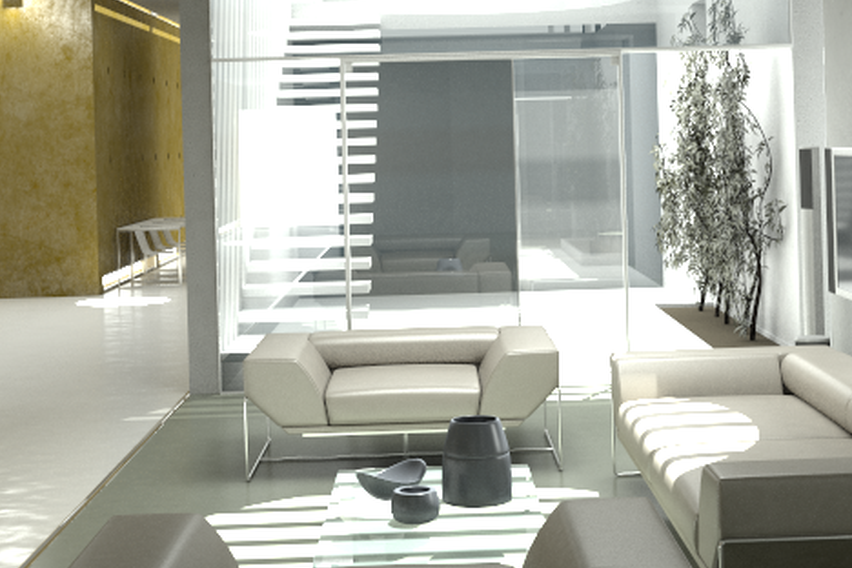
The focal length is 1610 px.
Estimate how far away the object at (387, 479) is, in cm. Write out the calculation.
Endpoints: (359, 482), (426, 466)
Real span: about 26.3 cm
Span in pixels = sqrt((426 - 359)^2 + (482 - 466)^2) = 69 px
Depth = focal length * real span / span in pixels = 1610 * 26.3 / 69 = 613.7 cm
